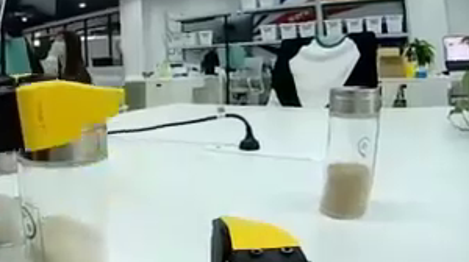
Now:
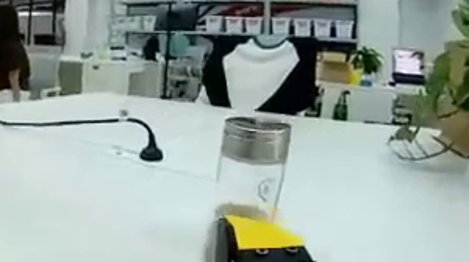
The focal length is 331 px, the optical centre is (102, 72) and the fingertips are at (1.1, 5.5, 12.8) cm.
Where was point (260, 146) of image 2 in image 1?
[358, 103]
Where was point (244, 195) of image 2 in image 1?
[346, 154]
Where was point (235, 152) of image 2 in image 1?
[340, 110]
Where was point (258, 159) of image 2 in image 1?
[358, 115]
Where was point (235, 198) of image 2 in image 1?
[340, 157]
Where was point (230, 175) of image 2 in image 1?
[335, 135]
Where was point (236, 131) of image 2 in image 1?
[342, 94]
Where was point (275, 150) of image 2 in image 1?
[371, 105]
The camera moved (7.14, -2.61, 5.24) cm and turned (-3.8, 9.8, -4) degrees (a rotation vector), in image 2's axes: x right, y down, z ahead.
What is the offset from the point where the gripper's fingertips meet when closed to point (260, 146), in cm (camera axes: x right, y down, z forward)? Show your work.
In image 1: (358, 103)
Lens distortion: too large to triangulate
Depth ≈ 20.6 cm
Right of the camera ≈ 10.9 cm
Down from the camera ≈ 5.2 cm
Offset = (right, down, depth) − fingertips = (10.9, 5.2, 20.6) − (1.1, 5.5, 12.8) = (9.8, -0.3, 7.8) cm
Would the fingertips close on that exact spot? no
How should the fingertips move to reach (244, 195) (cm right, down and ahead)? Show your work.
In image 1: (346, 154)
Lens distortion: too large to triangulate
Depth ≈ 21.2 cm
Right of the camera ≈ 10.3 cm
Down from the camera ≈ 9.0 cm
Offset = (right, down, depth) − fingertips = (10.3, 9.0, 21.2) − (1.1, 5.5, 12.8) = (9.2, 3.5, 8.4) cm
Would the fingertips close on that exact spot? no
